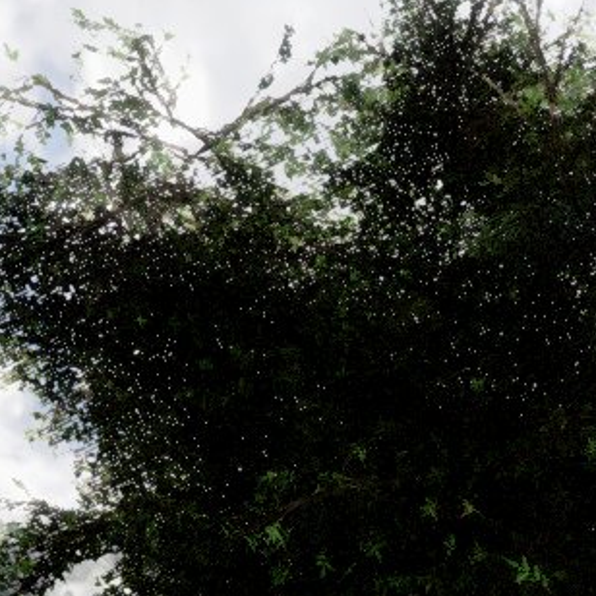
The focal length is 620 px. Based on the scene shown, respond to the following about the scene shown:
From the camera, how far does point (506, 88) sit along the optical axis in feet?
18.4

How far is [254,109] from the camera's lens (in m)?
2.85

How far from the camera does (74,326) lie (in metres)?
4.05

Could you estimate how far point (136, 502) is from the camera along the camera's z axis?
3.63m

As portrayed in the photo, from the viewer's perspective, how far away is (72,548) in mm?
4085

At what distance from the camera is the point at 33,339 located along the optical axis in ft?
12.8
